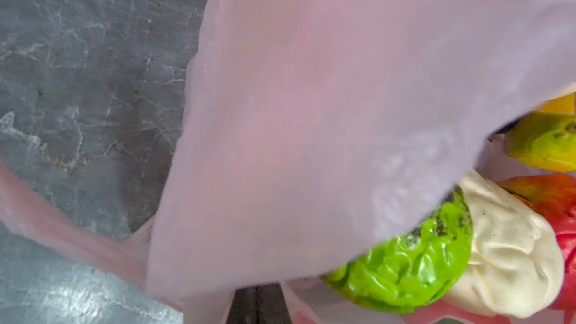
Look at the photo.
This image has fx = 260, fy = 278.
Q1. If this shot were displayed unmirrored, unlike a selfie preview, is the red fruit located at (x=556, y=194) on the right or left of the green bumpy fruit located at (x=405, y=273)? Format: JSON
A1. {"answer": "right"}

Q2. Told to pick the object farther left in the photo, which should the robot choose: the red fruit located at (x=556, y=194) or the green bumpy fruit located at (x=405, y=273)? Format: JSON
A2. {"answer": "the green bumpy fruit"}

